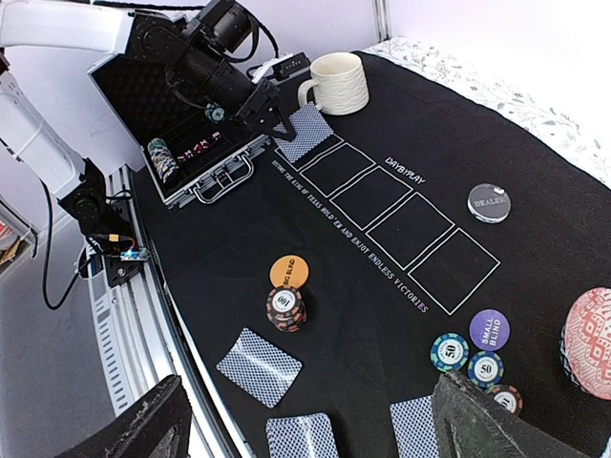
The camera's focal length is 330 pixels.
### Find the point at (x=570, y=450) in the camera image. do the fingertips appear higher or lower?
higher

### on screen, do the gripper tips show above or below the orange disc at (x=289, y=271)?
below

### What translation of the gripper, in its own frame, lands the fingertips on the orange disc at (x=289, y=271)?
left: 2.1 centimetres; down: 13.1 centimetres; forward: 27.4 centimetres

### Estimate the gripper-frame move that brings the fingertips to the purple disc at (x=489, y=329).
right: 19.5 centimetres; down: 14.0 centimetres; forward: 16.1 centimetres

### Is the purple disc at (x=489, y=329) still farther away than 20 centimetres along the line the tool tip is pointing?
no

